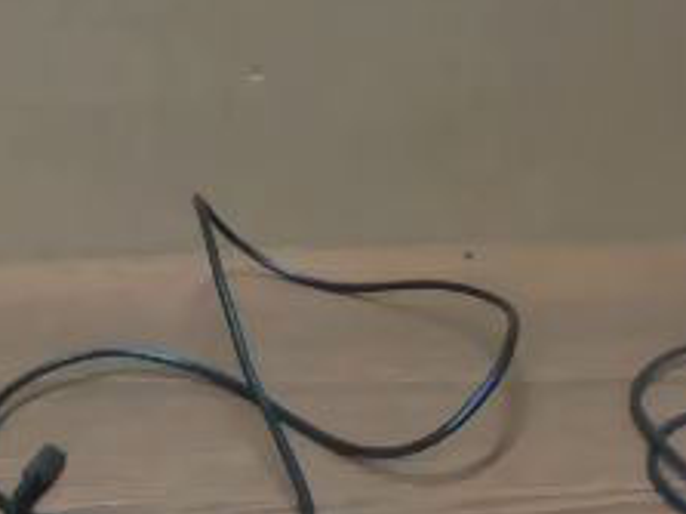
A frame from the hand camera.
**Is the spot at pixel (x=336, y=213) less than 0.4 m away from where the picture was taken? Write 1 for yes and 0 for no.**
0

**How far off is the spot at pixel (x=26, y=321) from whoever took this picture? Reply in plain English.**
I'd estimate 0.544 m.

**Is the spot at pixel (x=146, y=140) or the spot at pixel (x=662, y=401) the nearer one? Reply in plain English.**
The spot at pixel (x=662, y=401), by the look of it.

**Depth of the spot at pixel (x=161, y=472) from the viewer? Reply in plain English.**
The camera is 0.420 m from the spot at pixel (x=161, y=472).

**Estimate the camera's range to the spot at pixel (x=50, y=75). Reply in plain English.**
0.581 m.

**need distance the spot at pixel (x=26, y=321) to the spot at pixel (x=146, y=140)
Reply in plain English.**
Roughly 0.135 m in a straight line.

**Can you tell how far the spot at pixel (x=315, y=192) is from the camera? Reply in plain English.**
Estimated at 0.625 m.

